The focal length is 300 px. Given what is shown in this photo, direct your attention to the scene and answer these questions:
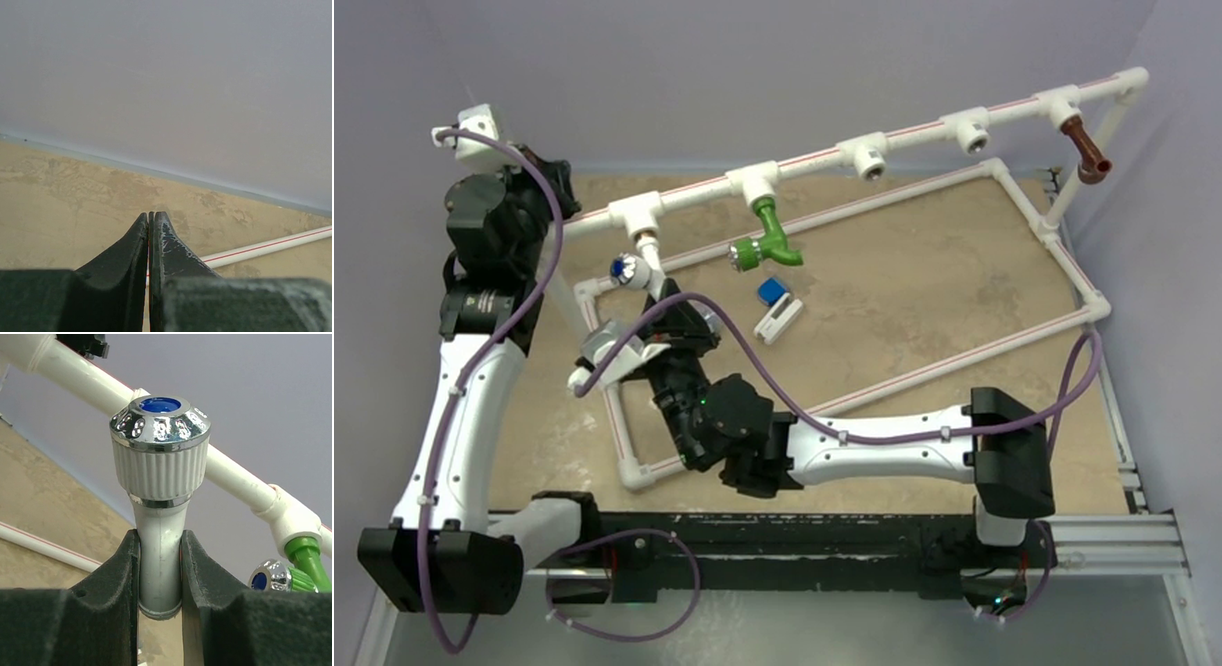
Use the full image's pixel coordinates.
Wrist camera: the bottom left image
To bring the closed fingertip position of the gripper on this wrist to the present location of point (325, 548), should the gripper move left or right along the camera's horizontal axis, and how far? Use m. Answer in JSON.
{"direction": "right", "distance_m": 0.161}

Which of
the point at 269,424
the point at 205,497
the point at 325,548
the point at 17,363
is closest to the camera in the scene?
the point at 17,363

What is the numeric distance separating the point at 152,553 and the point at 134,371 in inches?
23.69

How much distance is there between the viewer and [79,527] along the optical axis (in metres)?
0.652

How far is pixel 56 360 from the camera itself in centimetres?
18.5

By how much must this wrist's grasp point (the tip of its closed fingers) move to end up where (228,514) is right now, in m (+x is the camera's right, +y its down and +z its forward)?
(0.152, 0.018, 0.580)

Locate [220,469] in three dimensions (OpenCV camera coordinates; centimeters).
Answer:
(4.4, -2.5, 24.2)

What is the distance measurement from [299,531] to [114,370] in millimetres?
554

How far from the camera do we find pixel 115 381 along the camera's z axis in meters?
0.201

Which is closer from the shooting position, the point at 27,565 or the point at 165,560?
the point at 165,560

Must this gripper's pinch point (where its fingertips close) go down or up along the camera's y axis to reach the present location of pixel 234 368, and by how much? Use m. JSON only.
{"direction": "up", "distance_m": 0.278}

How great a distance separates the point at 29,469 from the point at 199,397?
41.0 cm

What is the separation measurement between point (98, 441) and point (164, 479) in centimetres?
65.8

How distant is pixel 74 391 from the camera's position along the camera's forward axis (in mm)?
196

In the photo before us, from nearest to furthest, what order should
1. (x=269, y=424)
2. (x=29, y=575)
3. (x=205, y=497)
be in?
(x=29, y=575) → (x=269, y=424) → (x=205, y=497)

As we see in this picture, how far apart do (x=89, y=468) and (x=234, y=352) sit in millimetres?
431

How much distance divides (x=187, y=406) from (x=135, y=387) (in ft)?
1.932

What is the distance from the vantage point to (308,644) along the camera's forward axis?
0.031 metres

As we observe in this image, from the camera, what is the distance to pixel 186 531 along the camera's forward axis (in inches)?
5.33

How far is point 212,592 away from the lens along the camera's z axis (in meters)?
0.076

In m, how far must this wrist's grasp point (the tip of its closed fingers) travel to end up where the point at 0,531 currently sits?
0.454

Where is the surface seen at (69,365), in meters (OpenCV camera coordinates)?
(-0.060, -0.084, 0.188)

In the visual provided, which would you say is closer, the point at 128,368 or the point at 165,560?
the point at 165,560

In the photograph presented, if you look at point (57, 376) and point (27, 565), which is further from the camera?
point (27, 565)

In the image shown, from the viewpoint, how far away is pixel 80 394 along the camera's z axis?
0.645 feet

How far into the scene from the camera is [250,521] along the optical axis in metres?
0.722

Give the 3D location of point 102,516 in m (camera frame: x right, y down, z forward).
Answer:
(-0.155, 0.040, 0.729)
